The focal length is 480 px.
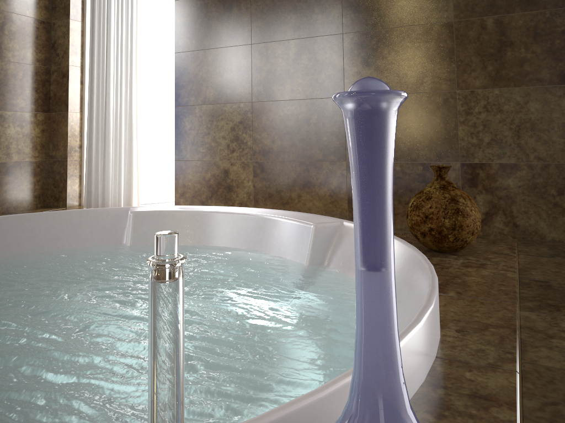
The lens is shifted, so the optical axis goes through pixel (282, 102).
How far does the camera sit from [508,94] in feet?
7.49

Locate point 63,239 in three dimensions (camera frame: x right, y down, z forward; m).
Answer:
(-0.87, 0.55, 1.89)

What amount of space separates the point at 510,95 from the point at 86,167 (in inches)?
109

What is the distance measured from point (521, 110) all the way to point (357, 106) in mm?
2211

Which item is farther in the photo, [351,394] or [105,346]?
[105,346]

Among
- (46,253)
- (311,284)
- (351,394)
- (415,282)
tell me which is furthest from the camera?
(46,253)

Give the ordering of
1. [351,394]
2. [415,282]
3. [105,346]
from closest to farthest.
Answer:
1. [351,394]
2. [105,346]
3. [415,282]

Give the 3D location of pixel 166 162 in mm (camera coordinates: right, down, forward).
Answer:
(-977, 512, 4011)

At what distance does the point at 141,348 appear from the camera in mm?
949

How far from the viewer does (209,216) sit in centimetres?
191

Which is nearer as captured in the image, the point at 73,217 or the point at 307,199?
the point at 73,217

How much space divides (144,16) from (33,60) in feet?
3.03

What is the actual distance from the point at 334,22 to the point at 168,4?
1958 millimetres

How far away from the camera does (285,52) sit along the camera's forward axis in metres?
2.82

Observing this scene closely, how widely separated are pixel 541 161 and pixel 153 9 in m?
3.13

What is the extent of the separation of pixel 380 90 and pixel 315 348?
78 centimetres

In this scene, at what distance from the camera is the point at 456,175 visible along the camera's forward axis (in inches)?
93.1

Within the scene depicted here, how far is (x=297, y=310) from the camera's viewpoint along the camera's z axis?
3.76ft

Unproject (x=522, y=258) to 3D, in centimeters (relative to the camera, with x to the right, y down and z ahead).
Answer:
(95, 62, 189)

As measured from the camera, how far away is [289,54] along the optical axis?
111 inches

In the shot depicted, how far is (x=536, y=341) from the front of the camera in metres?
1.13

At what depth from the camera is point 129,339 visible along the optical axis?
3.27 feet

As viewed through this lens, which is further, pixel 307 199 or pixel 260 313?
pixel 307 199
